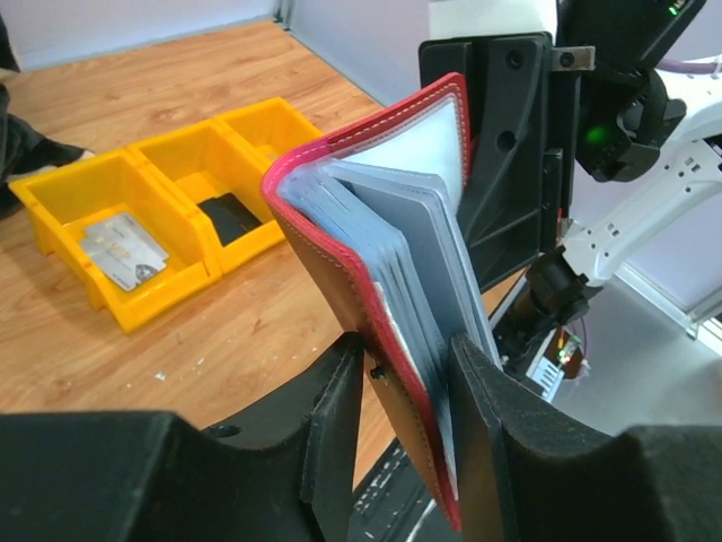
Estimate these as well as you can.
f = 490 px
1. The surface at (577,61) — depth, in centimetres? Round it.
about 20 centimetres
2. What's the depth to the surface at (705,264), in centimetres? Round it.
about 77 centimetres
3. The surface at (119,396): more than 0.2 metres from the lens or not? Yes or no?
yes
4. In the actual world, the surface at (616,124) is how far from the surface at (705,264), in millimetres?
about 650 millimetres
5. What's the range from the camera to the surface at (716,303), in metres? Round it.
about 0.78 metres
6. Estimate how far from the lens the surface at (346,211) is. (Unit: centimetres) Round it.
about 13 centimetres
